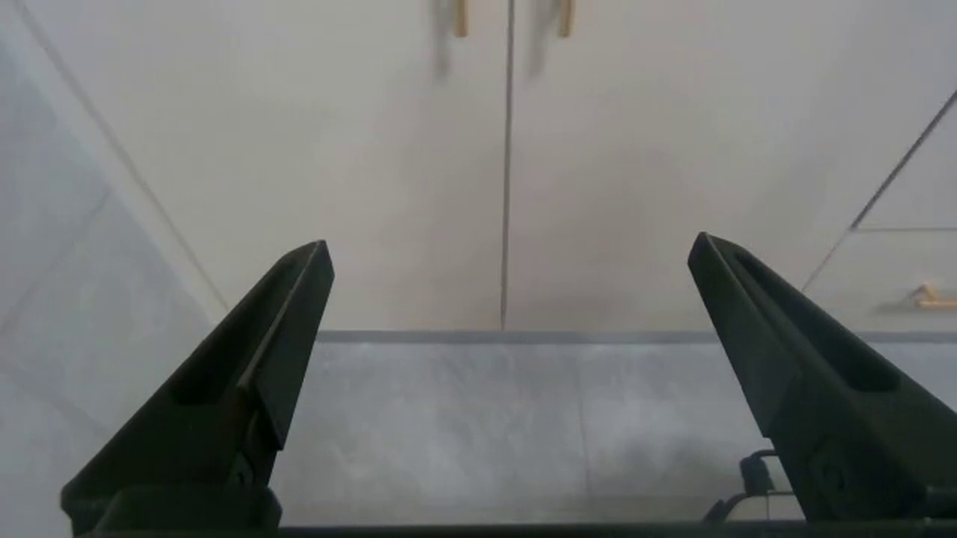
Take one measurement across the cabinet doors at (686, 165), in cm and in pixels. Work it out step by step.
True size ≈ 38.6 cm
Opposite edges: (512, 165), (893, 165)
Size in pixels = 893 − 512 = 381 px
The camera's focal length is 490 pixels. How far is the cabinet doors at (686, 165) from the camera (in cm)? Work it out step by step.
Distance = focal length × true size / size in pixels = 490 × 38.6 / 381 = 49.6 cm
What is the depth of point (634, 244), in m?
0.574
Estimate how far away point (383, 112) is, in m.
0.439
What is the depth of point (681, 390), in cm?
75.4
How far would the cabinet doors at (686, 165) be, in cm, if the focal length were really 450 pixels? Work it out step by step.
Distance = focal length × true size / size in pixels = 450 × 38.6 / 381 = 45.6 cm
